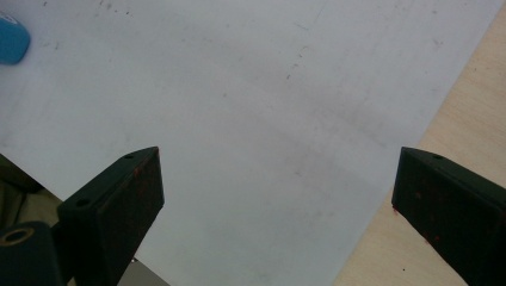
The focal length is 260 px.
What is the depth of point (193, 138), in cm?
22.5
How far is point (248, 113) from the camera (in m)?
0.219
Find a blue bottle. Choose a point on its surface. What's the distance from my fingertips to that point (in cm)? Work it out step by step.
Where the fingertips would meet: pixel (272, 158), depth ≈ 11.2 cm
Blue bottle: pixel (14, 36), depth ≈ 24.8 cm
Forward = object depth - fingertip depth = 24.8 - 11.2 = 13.6 cm
Right of the fingertips ≈ -23.7 cm
Down from the fingertips ≈ -10.9 cm
Total distance = √(forward² + right² + down²) = √(13.6² + (-23.7)² + (-10.9)²) = 29.4 cm
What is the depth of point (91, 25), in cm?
25.3
